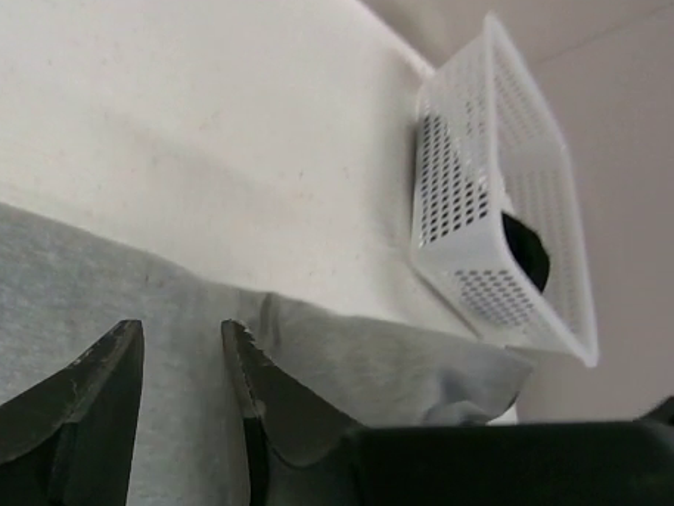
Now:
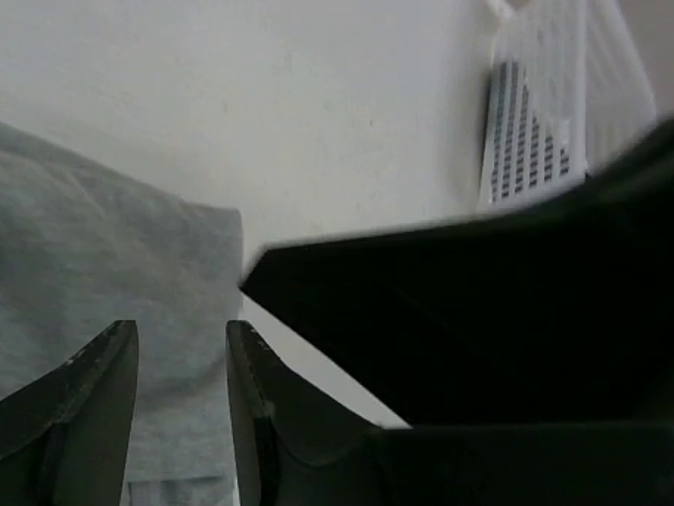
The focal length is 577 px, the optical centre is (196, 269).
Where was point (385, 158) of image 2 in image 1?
[317, 207]
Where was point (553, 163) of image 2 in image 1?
[474, 207]
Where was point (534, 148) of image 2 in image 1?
[457, 193]
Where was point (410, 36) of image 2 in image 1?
[337, 94]
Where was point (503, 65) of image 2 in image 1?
[427, 118]
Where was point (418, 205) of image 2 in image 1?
[351, 250]
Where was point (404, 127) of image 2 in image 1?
[335, 177]
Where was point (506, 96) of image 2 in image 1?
[431, 147]
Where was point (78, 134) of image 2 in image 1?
[11, 191]
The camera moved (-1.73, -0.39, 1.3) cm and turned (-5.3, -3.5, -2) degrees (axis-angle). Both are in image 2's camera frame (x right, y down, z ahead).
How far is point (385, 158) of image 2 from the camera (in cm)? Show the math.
In image 1: (317, 207)
Lens distortion: small
Corrected for the turn = (317, 207) rotated by (5.3, 3.5, 2) degrees = (359, 156)
Parallax in x = 359 − 385 = -26 px
Pixels from centre = 359 − 196 = 163 px
Depth = (focal length × move right − pixels from centre × move ahead) ÷ parallax = (577 × (-1.73) − 163 × 1.3) ÷ (-26) = (-998.21 − 211.9) ÷ (-26) = -1210.11 ÷ (-26) = 46.5 cm
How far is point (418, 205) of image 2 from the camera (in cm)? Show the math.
In image 1: (351, 250)
Lens distortion: small
Corrected for the turn = (351, 250) rotated by (5.3, 3.5, 2) degrees = (392, 202)
Parallax in x = 392 − 418 = -26 px
Pixels from centre = 392 − 196 = 196 px
Depth = (focal length × move right − pixels from centre × move ahead) ÷ parallax = (577 × (-1.73) − 196 × 1.3) ÷ (-26) = (-998.21 − 254.8) ÷ (-26) = -1253.01 ÷ (-26) = 48.2 cm
